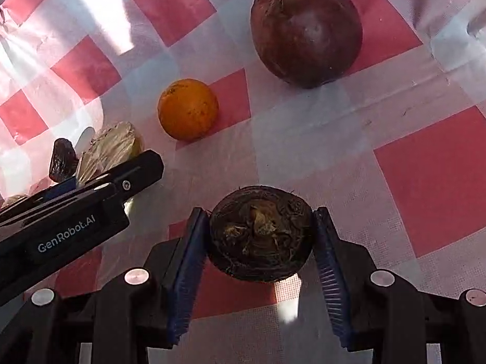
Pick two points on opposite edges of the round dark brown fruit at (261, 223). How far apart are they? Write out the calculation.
Actual size: about 3.5 cm
Endpoints: (260, 282), (263, 185)
Size in pixels = sqrt((263 - 260)^2 + (282 - 185)^2) = 97 px
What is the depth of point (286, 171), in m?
0.155
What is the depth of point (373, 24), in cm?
18.3
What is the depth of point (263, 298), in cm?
11.9
